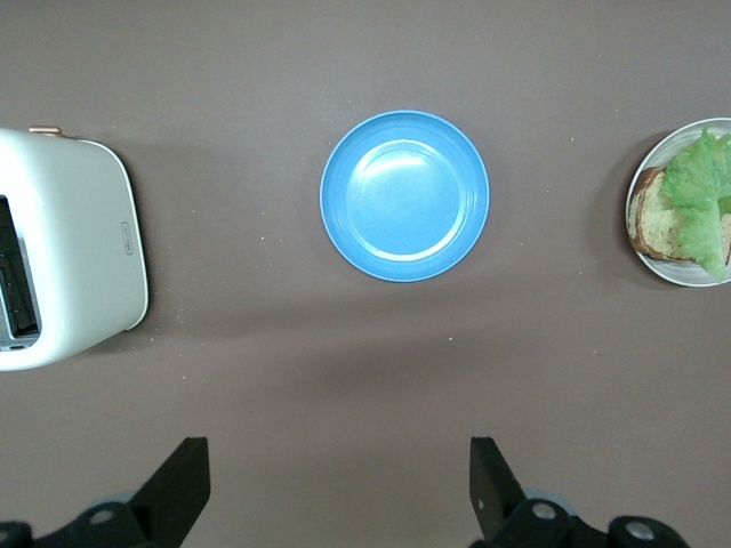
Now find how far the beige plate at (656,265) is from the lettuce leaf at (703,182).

Somewhere around 109mm.

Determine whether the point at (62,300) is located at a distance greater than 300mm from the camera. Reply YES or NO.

YES

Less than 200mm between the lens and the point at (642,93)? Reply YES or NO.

NO

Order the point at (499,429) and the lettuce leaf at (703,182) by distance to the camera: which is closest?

The lettuce leaf at (703,182), I think.

